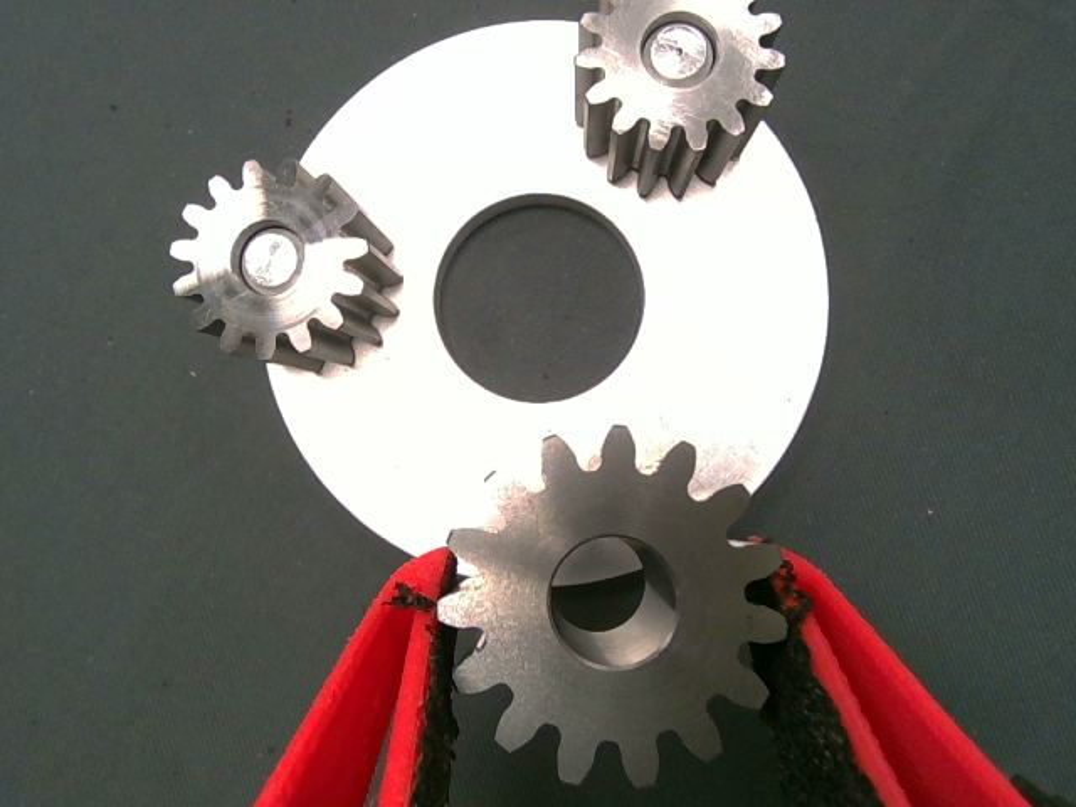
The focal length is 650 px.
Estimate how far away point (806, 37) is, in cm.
16.7
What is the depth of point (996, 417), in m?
0.159
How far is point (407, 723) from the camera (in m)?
0.065
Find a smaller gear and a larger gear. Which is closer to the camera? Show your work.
Smaller gear: at (293, 273), depth ~ 13.5 cm
Larger gear: at (641, 680), depth ~ 7.4 cm
Depths: 7.4 < 13.5
Answer: larger gear
